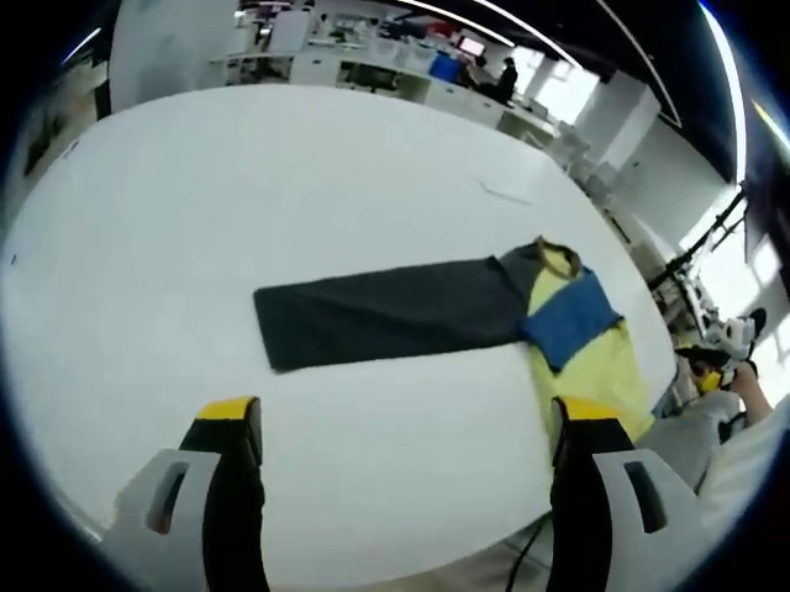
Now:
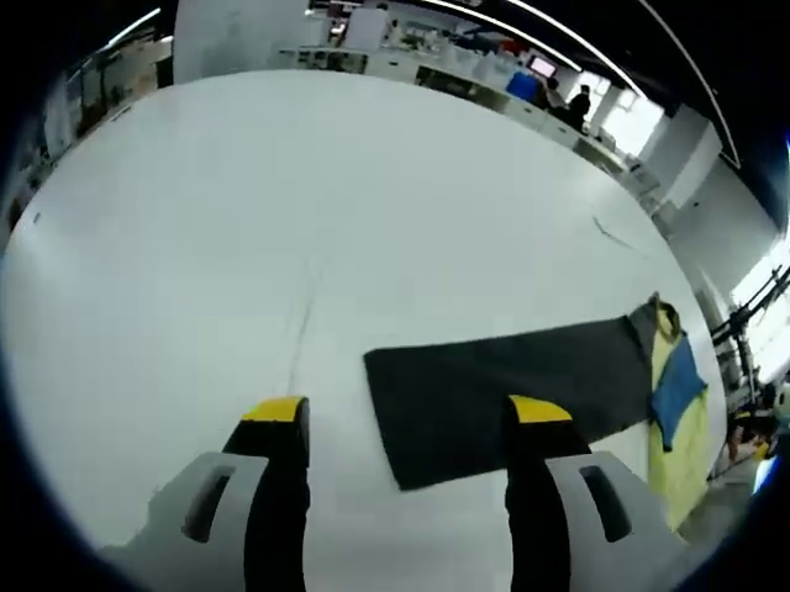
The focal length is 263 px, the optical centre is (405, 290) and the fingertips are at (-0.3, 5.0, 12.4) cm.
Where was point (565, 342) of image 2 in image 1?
[424, 277]
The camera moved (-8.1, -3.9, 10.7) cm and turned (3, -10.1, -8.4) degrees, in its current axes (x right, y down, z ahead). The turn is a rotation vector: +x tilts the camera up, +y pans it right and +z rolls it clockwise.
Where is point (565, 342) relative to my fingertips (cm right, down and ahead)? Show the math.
In image 1: (424, 277)
Lens distortion: too large to triangulate
Depth: about 20.2 cm
Right of the camera: about 14.6 cm
Down from the camera: about 4.7 cm
From the fingertips = (right, down, depth) - fingertips = (14.6, 4.7, 20.2) - (-0.3, 5.0, 12.4) = (14.9, -0.3, 7.8) cm
Is that point where the fingertips would close? no
